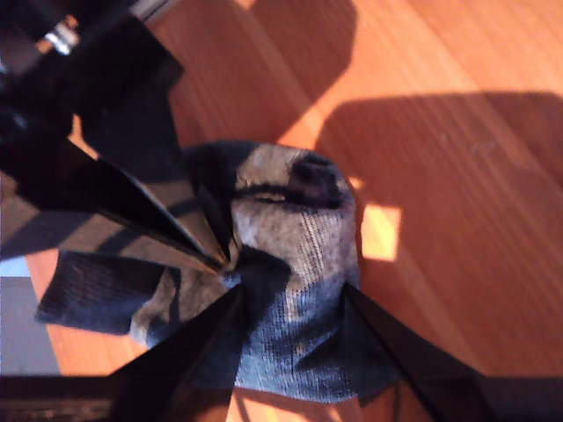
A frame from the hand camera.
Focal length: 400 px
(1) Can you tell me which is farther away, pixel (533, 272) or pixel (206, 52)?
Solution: pixel (206, 52)
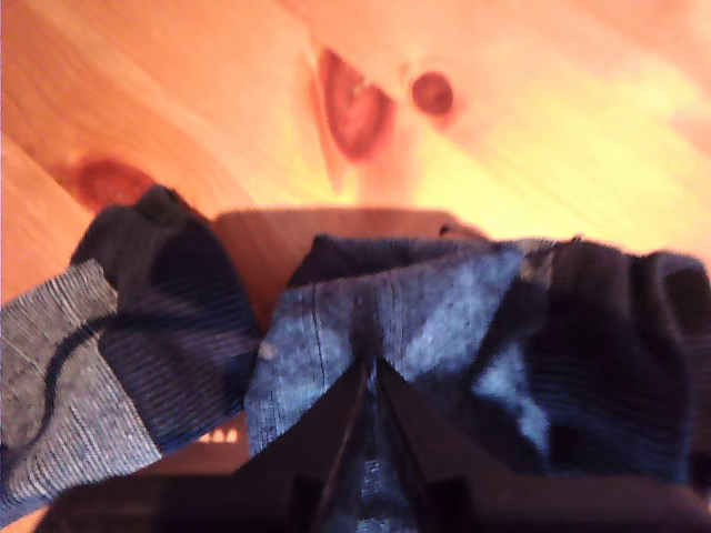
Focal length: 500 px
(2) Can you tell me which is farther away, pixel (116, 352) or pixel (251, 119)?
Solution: pixel (251, 119)
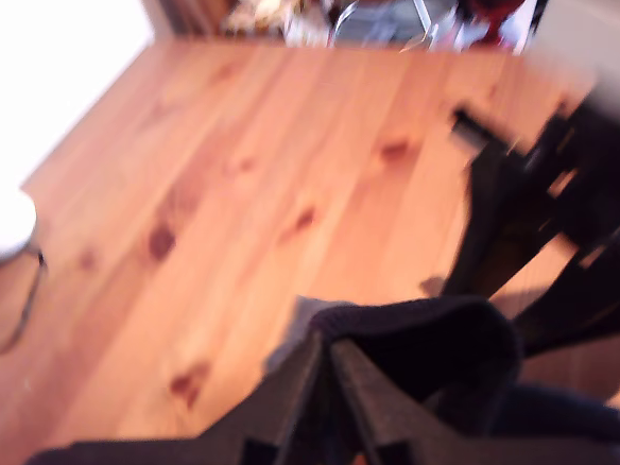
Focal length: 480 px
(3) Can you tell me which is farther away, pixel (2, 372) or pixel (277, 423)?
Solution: pixel (2, 372)
